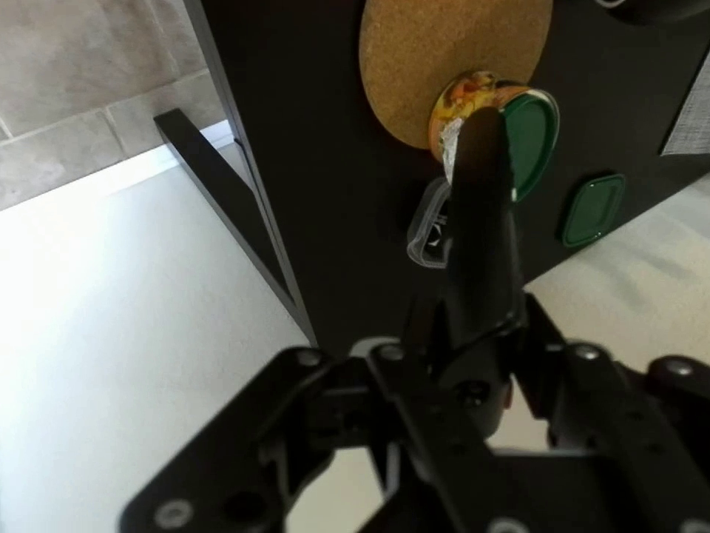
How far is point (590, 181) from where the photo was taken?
609 millimetres

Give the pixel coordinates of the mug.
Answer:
(668, 9)

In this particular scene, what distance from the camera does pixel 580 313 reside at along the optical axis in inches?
24.48

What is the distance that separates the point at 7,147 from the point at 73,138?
0.101 metres

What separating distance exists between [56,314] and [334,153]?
556mm

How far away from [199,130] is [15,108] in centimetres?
30.0

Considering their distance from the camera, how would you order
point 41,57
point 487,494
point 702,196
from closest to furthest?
point 487,494, point 702,196, point 41,57

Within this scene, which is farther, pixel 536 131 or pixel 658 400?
pixel 536 131

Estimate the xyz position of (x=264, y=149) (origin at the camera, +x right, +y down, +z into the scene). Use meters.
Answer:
(-0.064, -0.082, 0.386)

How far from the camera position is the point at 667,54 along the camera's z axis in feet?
1.862

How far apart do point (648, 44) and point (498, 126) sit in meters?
0.472

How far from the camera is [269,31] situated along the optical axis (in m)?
0.346

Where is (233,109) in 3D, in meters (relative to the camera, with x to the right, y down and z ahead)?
(-0.081, -0.105, 0.366)

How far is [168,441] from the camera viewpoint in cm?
59.5

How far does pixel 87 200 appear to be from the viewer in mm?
970

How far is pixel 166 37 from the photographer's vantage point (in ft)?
3.114

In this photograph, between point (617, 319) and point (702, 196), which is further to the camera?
point (702, 196)

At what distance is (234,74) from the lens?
13.73 inches
